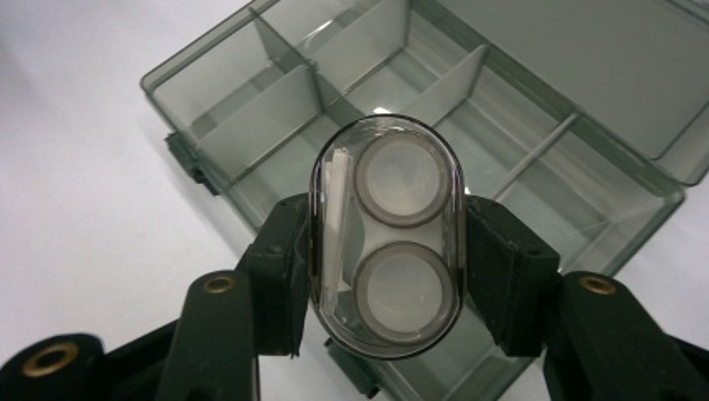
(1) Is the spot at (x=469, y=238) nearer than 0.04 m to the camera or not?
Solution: no
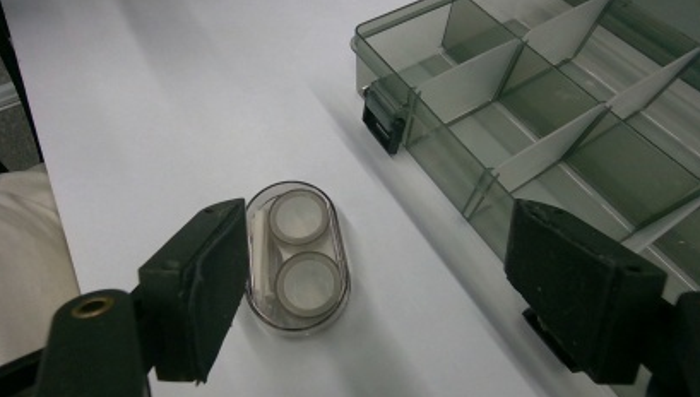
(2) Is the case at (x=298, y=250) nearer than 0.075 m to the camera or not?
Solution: no
